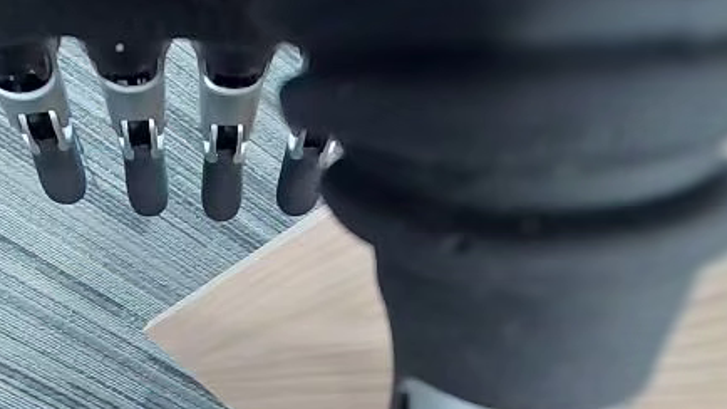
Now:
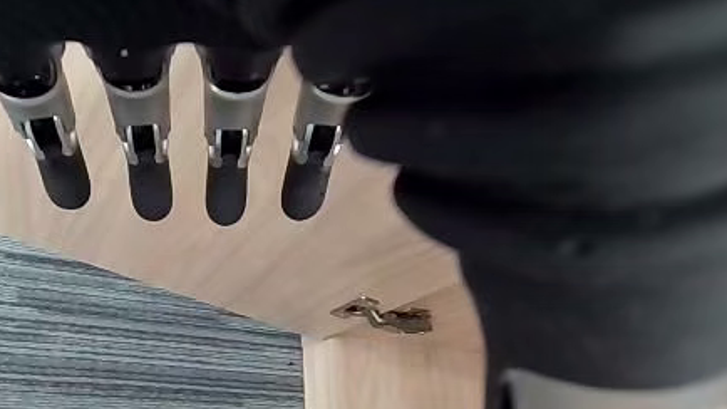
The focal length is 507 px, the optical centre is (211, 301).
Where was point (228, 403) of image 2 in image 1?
out of view
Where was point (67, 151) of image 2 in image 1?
on the gripper
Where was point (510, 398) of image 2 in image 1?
on the gripper
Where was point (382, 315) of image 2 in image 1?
out of view
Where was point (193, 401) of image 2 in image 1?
out of view
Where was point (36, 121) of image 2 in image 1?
on the gripper
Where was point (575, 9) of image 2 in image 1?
on the gripper
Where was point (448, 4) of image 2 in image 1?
on the gripper
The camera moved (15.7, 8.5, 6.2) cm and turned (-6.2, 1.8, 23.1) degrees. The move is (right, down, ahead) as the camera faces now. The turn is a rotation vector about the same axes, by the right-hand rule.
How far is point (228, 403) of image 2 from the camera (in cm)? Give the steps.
Same point in image 1: out of view, so can't triangulate
Depth ~ 61.6 cm
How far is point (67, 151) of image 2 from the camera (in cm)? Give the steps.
Same point in image 1: it moves with the camera, so can't triangulate
Depth ~ 13.7 cm
